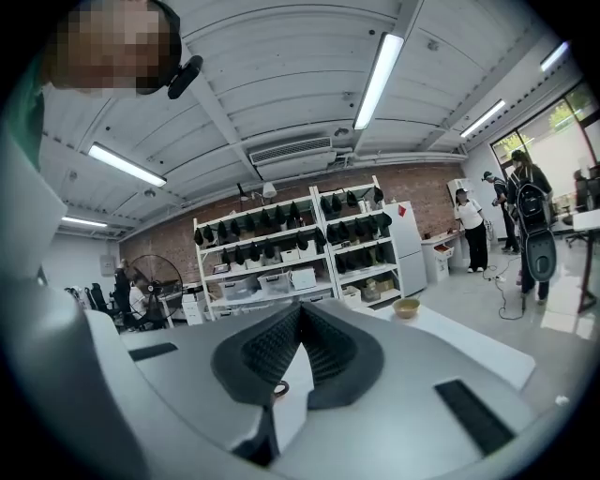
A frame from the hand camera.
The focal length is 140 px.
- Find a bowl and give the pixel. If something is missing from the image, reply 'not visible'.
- [405, 307]
